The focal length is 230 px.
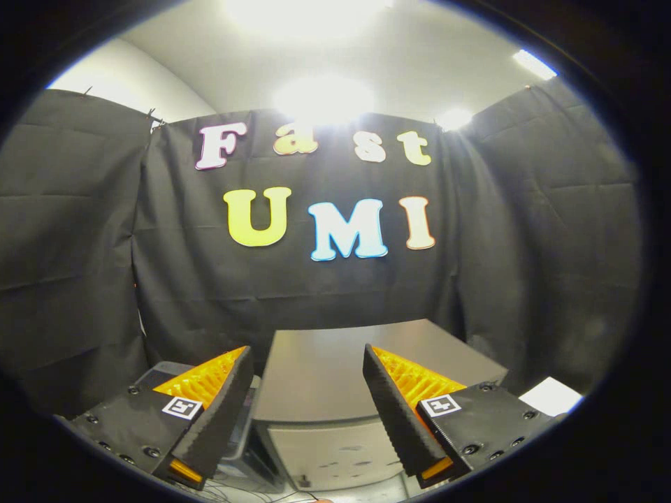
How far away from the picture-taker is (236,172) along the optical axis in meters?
0.73

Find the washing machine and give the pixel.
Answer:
[340,377]

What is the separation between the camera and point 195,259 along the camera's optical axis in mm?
692

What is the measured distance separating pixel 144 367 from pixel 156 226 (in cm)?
67.5

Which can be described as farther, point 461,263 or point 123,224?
point 461,263

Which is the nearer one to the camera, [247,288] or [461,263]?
[247,288]

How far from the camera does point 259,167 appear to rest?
2.484 ft

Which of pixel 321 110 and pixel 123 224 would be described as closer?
pixel 123 224

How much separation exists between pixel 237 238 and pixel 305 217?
254 millimetres

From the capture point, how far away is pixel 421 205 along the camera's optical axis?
0.86m

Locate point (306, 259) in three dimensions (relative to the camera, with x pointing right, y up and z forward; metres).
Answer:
(-0.101, -0.032, 0.788)

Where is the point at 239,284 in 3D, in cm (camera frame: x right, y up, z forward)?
(-33.6, -13.4, 73.4)

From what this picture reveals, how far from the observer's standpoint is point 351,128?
82.7 centimetres

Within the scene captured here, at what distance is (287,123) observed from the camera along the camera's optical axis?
30.39 inches

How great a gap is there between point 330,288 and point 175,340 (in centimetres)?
65.1

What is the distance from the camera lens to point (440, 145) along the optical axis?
2.918 feet

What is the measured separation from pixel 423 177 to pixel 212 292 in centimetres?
100.1

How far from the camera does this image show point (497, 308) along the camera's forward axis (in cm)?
71.9
